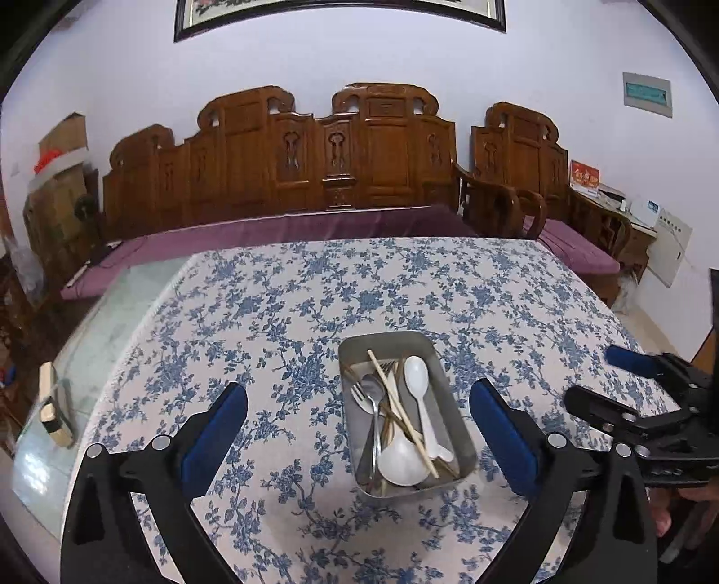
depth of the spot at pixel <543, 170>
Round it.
Approximately 121 cm.
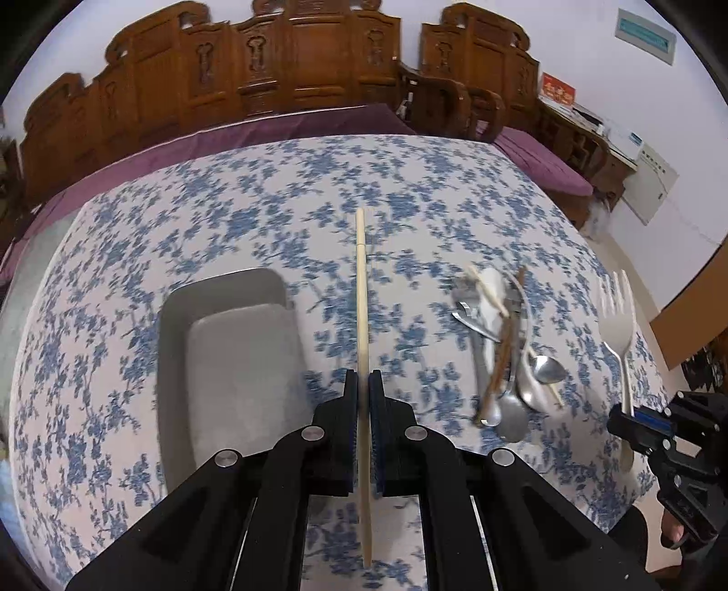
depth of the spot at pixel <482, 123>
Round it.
Approximately 72 cm.
